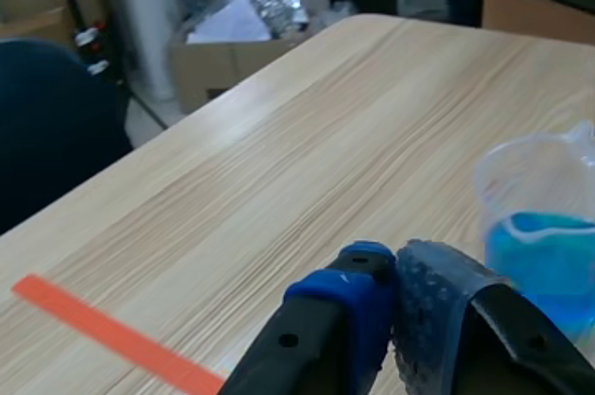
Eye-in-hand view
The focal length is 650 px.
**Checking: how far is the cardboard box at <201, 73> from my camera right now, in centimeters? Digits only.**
220.8

